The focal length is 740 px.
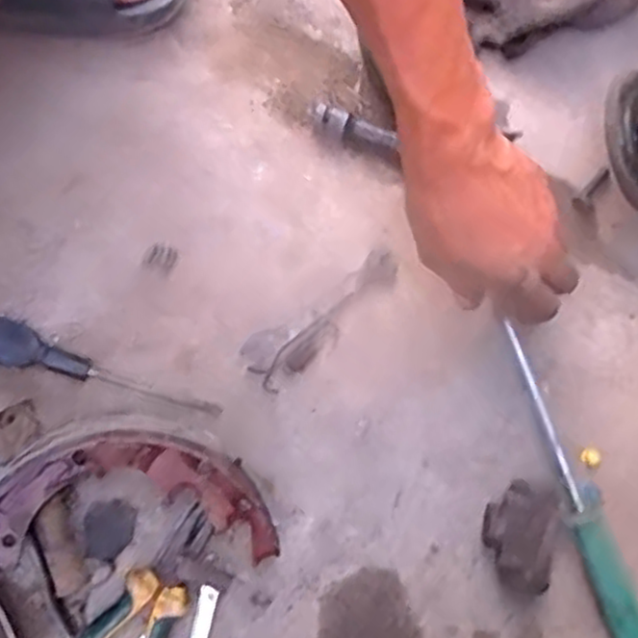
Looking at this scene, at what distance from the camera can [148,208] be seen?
54.0 centimetres

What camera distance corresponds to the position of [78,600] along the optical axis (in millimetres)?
514

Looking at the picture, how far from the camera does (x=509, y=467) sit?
539mm

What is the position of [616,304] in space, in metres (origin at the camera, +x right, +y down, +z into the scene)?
(0.218, -0.013, 0.557)

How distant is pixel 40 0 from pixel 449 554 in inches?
19.08

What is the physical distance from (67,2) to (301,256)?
0.252 m

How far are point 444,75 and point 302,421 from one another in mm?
263

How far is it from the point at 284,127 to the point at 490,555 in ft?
1.110

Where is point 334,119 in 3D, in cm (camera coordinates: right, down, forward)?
(1.1, -15.0, 54.6)

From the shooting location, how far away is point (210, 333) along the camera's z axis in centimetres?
53.5

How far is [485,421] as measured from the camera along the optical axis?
54.1 cm

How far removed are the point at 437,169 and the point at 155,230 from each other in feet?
0.746

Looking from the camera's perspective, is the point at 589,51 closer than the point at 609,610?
No

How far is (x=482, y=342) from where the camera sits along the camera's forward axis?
54.1 centimetres

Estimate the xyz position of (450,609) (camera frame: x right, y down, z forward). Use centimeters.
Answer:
(8.9, 19.5, 53.4)

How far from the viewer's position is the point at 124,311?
0.532 metres

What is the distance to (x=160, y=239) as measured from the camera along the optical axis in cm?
53.6

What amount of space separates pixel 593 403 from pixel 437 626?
0.189 m

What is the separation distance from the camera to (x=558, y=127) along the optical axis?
560 mm
